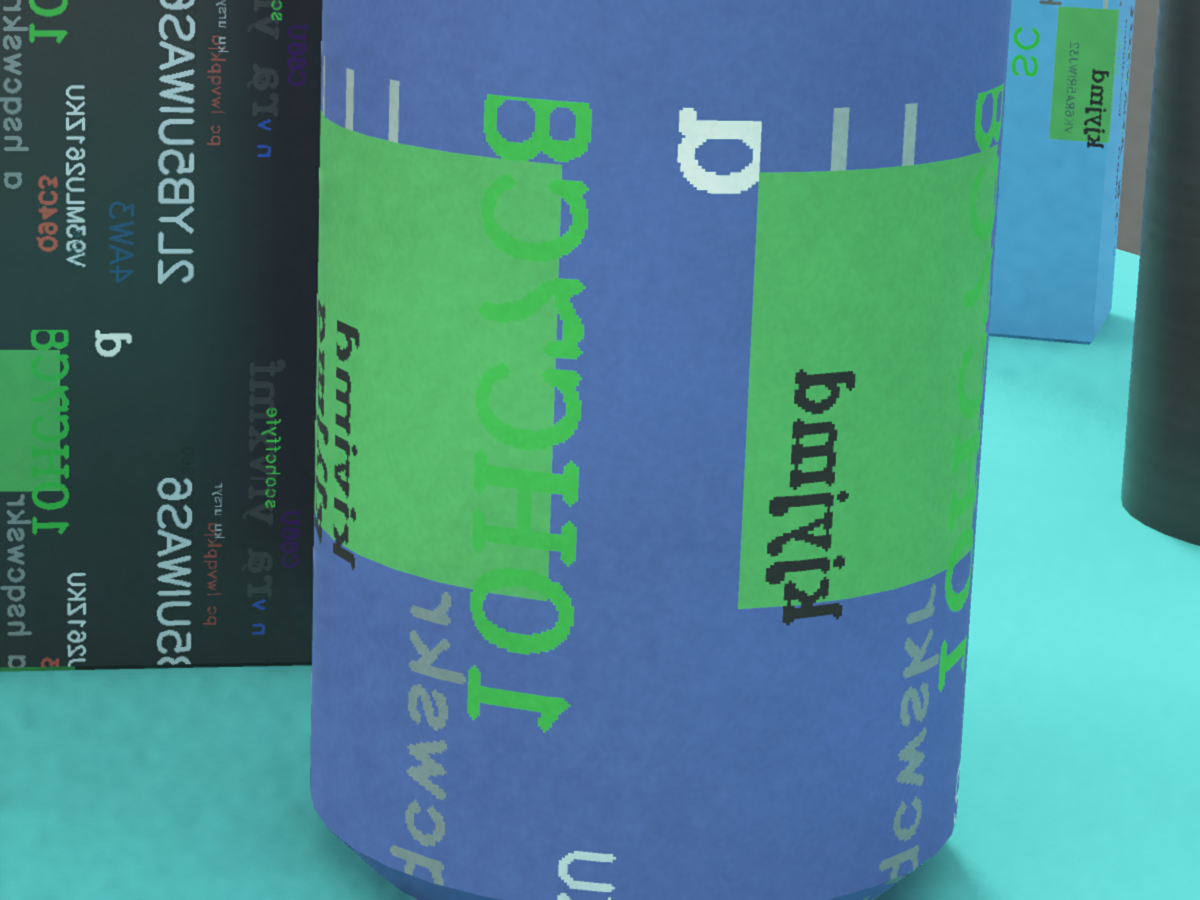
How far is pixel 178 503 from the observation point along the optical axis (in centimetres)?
42.0

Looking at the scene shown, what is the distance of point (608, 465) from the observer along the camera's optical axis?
0.322 metres

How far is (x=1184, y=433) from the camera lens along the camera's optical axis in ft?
1.655

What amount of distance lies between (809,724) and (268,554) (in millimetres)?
113

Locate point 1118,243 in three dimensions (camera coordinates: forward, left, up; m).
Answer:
(2.078, -0.334, 0.133)

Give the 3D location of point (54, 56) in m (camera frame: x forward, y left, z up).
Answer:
(0.403, 0.068, 0.049)

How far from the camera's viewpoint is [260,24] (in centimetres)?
40.7

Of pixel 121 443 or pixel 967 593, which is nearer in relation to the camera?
pixel 967 593

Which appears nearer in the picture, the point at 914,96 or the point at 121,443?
the point at 914,96

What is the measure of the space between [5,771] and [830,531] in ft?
0.376

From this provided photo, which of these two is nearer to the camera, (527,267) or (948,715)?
(527,267)

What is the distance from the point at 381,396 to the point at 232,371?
8.7 cm

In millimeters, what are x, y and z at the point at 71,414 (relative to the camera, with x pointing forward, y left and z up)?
(415, 68, 5)

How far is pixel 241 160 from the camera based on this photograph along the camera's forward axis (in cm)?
41.1

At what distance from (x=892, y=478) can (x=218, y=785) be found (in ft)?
0.324

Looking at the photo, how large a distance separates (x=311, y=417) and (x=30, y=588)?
0.140 ft

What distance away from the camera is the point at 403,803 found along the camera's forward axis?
1.117ft

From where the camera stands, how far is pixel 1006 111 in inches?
25.40

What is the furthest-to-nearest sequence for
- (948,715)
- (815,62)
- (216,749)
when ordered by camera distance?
1. (216,749)
2. (948,715)
3. (815,62)

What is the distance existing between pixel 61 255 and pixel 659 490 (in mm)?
118

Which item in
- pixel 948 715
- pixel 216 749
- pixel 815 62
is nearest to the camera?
pixel 815 62

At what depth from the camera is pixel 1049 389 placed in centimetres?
61.1

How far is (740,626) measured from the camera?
327mm
